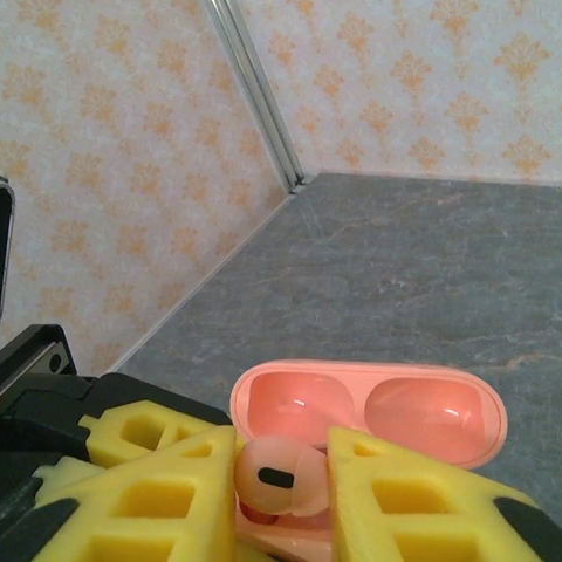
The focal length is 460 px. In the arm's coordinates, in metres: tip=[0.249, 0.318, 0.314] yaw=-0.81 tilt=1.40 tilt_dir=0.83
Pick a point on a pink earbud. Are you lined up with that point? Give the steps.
Pink earbud: at (280, 471)
Where the gripper would land, going straight down: (285, 449)
Error right in the image ≈ -0.001 m
Error up in the image ≈ -0.006 m
Image right, in the arm's axes = (cos(yaw), sin(yaw)) = (cos(-0.81), sin(-0.81)) = (0.689, -0.724)
Image up, in the arm's axes = (-sin(yaw), cos(yaw)) = (0.724, 0.689)
Move = error right × image right + error up × image up = -0.001 × (0.689, -0.724) + (-0.006) × (0.724, 0.689) = (-0.005, -0.003) m
Target = tip + move = (0.249, 0.318) + (-0.005, -0.003) = (0.244, 0.315) m
Length of the move = √((-0.005)² + (-0.003)²) = 0.006 m
Lined up (within 0.02 m)? 0.006 < 0.02, so yes
